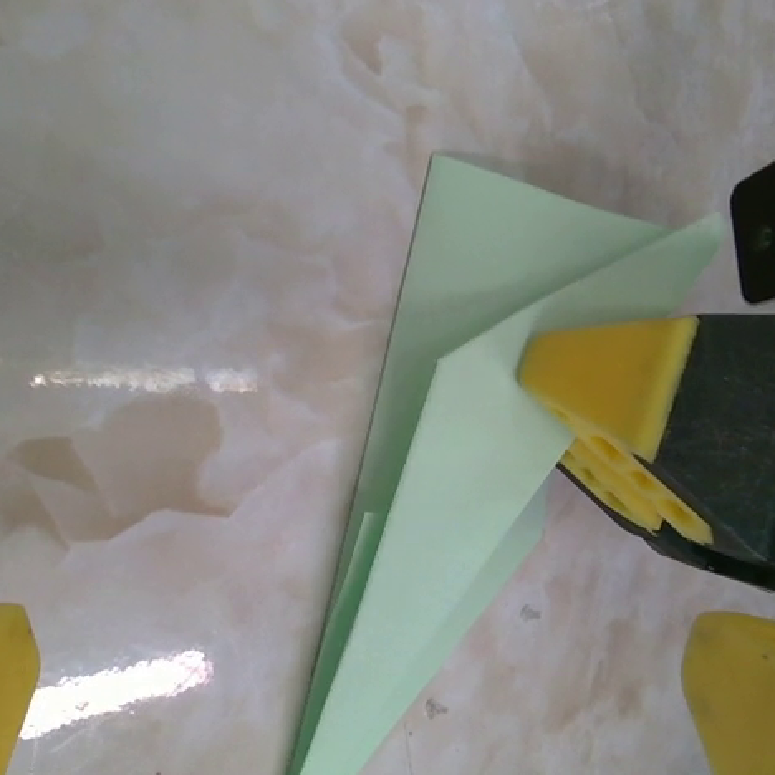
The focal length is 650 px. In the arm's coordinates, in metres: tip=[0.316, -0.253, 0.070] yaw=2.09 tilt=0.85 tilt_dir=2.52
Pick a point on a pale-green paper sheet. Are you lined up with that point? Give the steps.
Pale-green paper sheet: pixel (510, 264)
Going straight down, the gripper lands at: (164, 545)
Gap right in the image ≈ 0.101 m
Gap up in the image ≈ 0.061 m
Image right, in the arm's axes = (cos(yaw), sin(yaw)) = (cos(2.09), sin(2.09)) = (-0.496, 0.868)
Image up, in the arm's axes = (-sin(yaw), cos(yaw)) = (-0.868, -0.496)
Move = gap right × image right + gap up × image up = 0.101 × (-0.496, 0.868) + 0.061 × (-0.868, -0.496) = (-0.103, 0.057) m
Target = tip + move = (0.316, -0.253) + (-0.103, 0.057) = (0.213, -0.196) m
Length of the move = √((-0.103)² + 0.057²) = 0.118 m
Lined up (within 0.02 m)? 0.118 ≥ 0.02, so no
